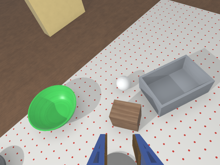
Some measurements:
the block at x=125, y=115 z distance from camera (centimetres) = 37.7
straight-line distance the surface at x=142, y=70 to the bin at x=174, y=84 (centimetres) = 10.6
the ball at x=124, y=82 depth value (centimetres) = 45.6
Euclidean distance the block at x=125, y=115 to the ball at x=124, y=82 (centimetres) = 10.8
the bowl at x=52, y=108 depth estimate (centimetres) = 49.2
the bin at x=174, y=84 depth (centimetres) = 46.7
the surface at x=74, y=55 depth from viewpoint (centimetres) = 167.2
